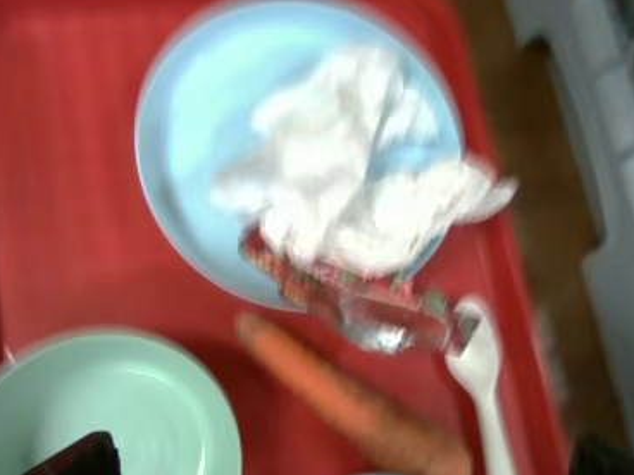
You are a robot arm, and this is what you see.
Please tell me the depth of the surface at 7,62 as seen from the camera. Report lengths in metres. 0.319 m
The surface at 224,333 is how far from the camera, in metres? 0.306 m
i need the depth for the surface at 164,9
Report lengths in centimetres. 34.1 cm
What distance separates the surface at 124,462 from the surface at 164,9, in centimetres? 25.5 cm
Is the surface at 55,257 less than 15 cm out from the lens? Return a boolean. false
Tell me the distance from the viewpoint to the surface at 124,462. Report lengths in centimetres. 28.0 cm
